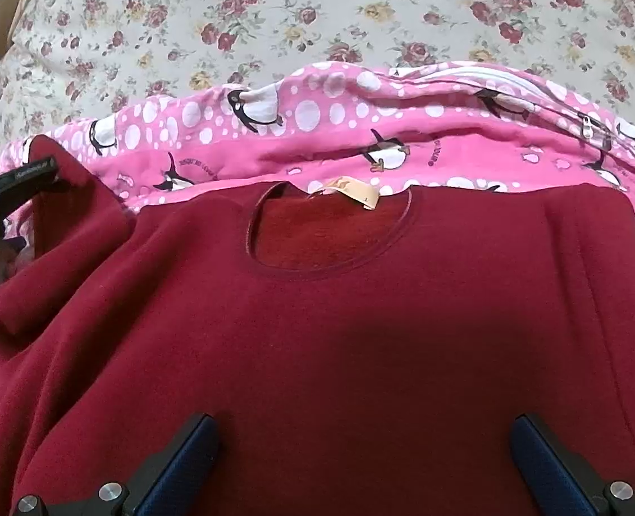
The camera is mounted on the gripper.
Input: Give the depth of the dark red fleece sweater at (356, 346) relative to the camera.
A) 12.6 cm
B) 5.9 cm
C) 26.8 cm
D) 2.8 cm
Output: A) 12.6 cm
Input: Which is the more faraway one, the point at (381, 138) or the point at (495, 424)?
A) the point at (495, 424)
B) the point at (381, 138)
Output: B) the point at (381, 138)
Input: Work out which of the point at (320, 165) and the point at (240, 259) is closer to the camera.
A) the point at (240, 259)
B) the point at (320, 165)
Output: A) the point at (240, 259)
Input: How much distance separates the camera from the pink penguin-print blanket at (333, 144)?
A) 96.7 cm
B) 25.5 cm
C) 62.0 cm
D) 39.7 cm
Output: B) 25.5 cm
